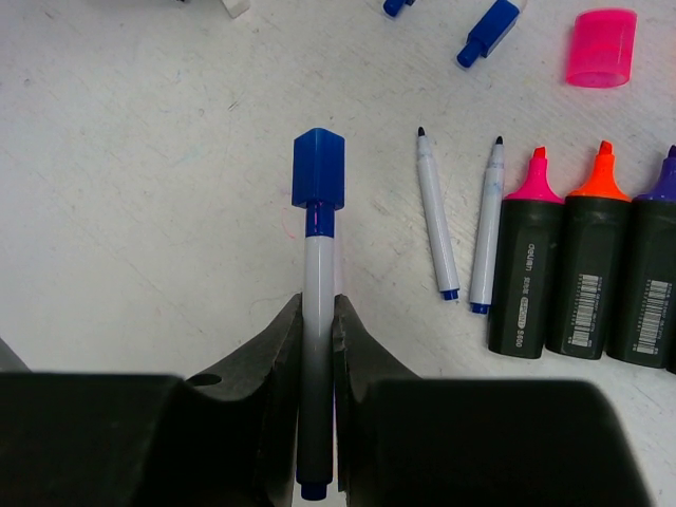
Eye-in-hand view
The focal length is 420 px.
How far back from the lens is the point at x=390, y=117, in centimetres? 21.8 centimetres
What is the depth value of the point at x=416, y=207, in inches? 8.4 inches
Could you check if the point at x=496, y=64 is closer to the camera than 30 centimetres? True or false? true
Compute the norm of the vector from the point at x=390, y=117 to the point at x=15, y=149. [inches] 9.4 inches
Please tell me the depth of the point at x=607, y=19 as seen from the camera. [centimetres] 18.8 centimetres
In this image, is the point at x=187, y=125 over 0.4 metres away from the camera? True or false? false
